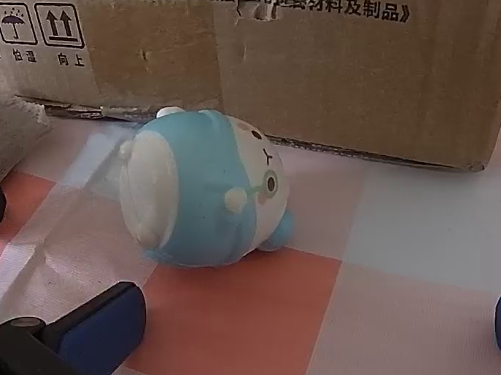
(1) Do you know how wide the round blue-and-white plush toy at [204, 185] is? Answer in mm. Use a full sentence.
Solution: The width across the round blue-and-white plush toy at [204, 185] works out to 46 mm.
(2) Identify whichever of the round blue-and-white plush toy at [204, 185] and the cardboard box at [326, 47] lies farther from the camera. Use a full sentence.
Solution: Of the round blue-and-white plush toy at [204, 185] and the cardboard box at [326, 47], the one with the larger depth is the cardboard box.
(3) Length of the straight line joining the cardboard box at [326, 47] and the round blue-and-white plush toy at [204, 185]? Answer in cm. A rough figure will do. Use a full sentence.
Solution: In the real scene, the cardboard box at [326, 47] and the round blue-and-white plush toy at [204, 185] are separated by 6 cm, point to point.
